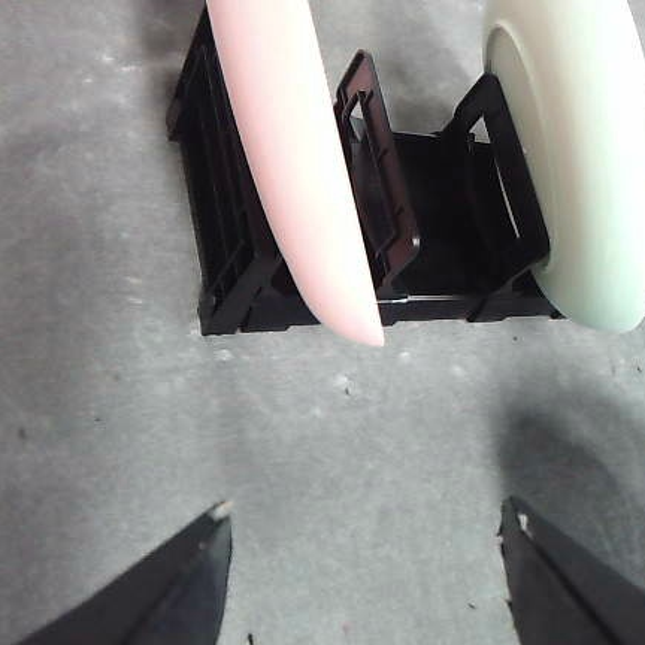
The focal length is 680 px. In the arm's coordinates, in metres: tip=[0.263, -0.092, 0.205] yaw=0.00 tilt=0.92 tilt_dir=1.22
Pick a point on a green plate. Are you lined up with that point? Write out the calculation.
Green plate: pixel (589, 150)
Spot straight below the gripper: (177, 631)
Error right in the image ≈ 0.105 m
Error up in the image ≈ 0.161 m
Image right, in the arm's axes = (cos(yaw), sin(yaw)) = (cos(0.00), sin(0.00)) = (1.000, 0.000)
Image up, in the arm's axes = (-sin(yaw), cos(yaw)) = (0.000, 1.000)
Move = error right * image right + error up * image up = 0.105 * (1.000, 0.000) + 0.161 * (0.000, 1.000) = (0.105, 0.161) m
Target = tip + move = (0.263, -0.092) + (0.105, 0.161) = (0.368, 0.069) m
Distance to move = sqrt(0.105^2 + 0.161^2) = 0.192 m
Lined up (within 0.02 m)? 0.192 >= 0.02, so no
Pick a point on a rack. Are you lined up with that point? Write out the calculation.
Rack: pixel (462, 196)
Spot straight below the gripper: (177, 631)
Error right in the image ≈ 0.127 m
Error up in the image ≈ 0.241 m
Image right, in the arm's axes = (cos(yaw), sin(yaw)) = (cos(0.00), sin(0.00)) = (1.000, 0.000)
Image up, in the arm's axes = (-sin(yaw), cos(yaw)) = (0.000, 1.000)
Move = error right * image right + error up * image up = 0.127 * (1.000, 0.000) + 0.241 * (0.000, 1.000) = (0.127, 0.241) m
Target = tip + move = (0.263, -0.092) + (0.127, 0.241) = (0.390, 0.149) m
Distance to move = sqrt(0.127^2 + 0.241^2) = 0.272 m
Lined up (within 0.02 m)? 0.272 >= 0.02, so no
